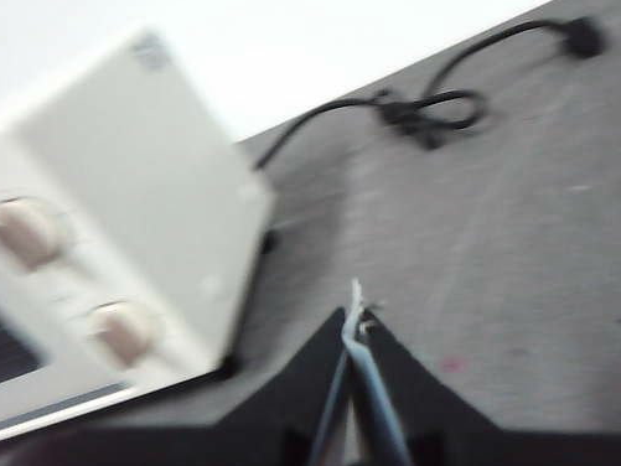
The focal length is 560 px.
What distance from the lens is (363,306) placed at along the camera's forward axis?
0.359m

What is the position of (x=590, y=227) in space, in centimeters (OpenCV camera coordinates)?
(16.2, -0.3, 31.3)

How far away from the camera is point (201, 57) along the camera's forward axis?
0.740 m

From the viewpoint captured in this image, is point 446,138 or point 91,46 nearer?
point 446,138

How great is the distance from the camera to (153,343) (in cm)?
32.7

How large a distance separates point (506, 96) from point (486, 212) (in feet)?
0.588

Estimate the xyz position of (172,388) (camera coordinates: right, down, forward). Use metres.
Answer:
(-0.094, 0.107, 0.400)

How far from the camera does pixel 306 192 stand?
550 mm

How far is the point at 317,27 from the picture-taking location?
696 millimetres

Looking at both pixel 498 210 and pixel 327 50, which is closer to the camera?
pixel 498 210

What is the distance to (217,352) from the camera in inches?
13.58

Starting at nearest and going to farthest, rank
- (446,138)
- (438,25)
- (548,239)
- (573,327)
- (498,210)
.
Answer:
(573,327) → (548,239) → (498,210) → (446,138) → (438,25)

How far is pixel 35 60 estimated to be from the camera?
30.38 inches

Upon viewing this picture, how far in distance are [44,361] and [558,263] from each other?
30.6 cm

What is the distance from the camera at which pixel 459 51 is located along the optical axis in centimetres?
65.7

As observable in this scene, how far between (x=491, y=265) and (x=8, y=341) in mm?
288

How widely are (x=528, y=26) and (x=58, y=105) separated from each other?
1.457ft
